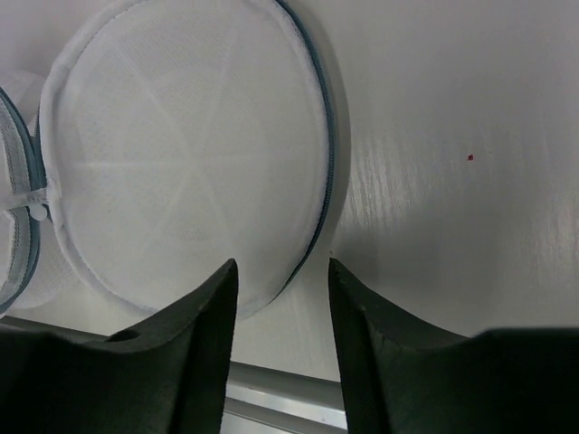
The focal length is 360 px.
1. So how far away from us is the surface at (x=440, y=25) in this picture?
11.9 centimetres
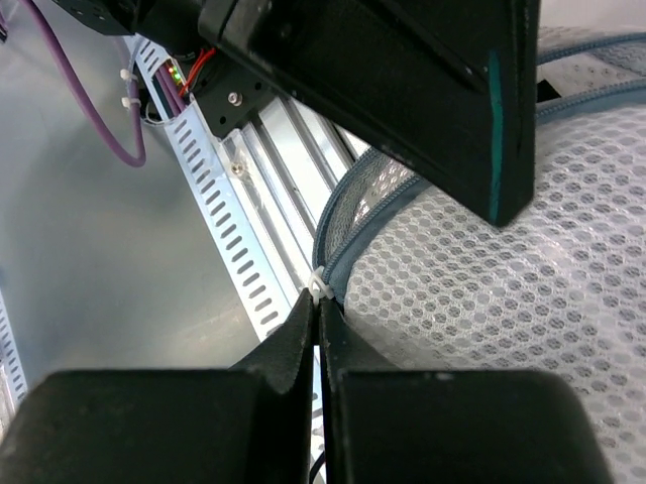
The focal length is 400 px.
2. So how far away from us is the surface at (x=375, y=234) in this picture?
13.3 centimetres
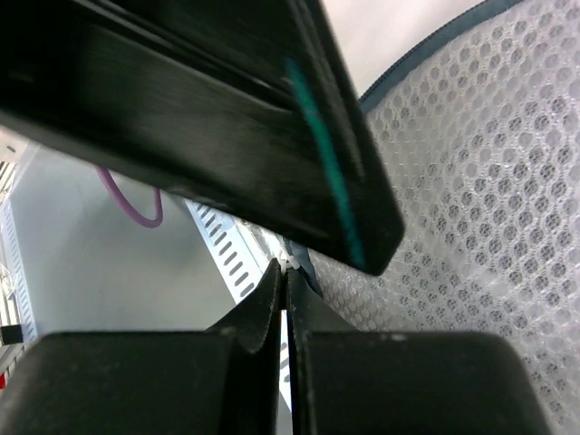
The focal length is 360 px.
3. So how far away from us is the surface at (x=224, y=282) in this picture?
31.6 centimetres
